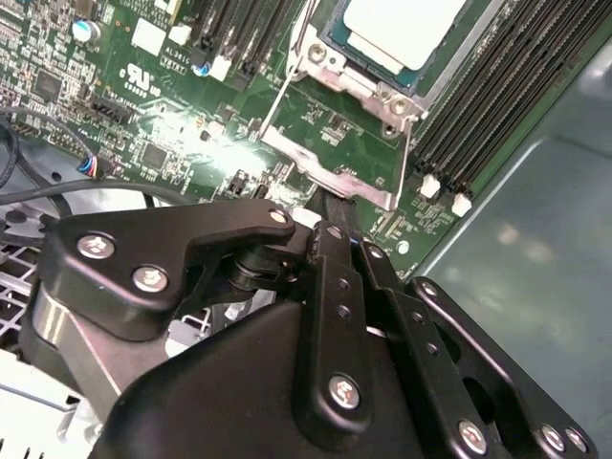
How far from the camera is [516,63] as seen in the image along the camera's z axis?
0.592ft

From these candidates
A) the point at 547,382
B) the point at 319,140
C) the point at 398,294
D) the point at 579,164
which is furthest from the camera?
the point at 319,140

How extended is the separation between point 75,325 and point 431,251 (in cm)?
20.1

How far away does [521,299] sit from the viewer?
0.156 metres

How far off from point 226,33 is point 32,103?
10.8cm

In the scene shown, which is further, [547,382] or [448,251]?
[448,251]

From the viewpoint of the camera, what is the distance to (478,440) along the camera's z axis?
0.066m

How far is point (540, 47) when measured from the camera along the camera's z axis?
0.581 feet

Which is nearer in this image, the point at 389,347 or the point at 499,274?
the point at 389,347

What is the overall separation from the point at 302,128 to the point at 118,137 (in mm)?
98

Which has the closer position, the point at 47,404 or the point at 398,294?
the point at 398,294

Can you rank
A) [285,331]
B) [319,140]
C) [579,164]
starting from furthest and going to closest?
[319,140] → [579,164] → [285,331]

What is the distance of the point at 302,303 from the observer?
0.089 meters

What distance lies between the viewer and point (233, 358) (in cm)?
6.6

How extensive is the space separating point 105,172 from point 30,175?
1.49 inches

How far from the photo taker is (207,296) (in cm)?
10.3

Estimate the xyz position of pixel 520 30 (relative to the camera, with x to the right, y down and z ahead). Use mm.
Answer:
(101, -92, 174)

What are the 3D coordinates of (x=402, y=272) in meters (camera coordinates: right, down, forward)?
(0.060, 0.028, 0.235)

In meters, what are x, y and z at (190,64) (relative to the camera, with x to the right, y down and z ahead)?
(-0.056, -0.080, 0.184)

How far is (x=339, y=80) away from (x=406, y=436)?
0.157m

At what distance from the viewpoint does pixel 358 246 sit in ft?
0.433

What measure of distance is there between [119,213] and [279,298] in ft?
0.176

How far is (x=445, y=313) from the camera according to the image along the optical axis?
0.110 meters
